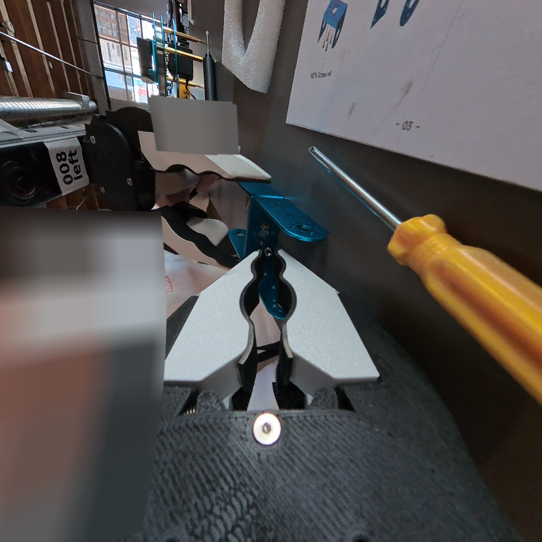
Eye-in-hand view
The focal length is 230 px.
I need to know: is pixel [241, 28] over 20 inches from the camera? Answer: No.
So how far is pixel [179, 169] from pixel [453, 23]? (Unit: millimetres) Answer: The actual distance between pixel [179, 169] and pixel [453, 23] is close to 159 millimetres.
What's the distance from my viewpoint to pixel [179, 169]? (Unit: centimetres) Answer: The z-distance from the camera to pixel [179, 169] is 16.9 centimetres.
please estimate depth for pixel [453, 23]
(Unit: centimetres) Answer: Along the camera's viewing axis, pixel [453, 23] is 6.0 centimetres out.
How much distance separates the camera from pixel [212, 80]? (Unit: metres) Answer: Pixel [212, 80] sits 0.322 metres from the camera.
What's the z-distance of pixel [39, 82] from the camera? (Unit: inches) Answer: In camera coordinates, pixel [39, 82] has a depth of 160.8 inches.
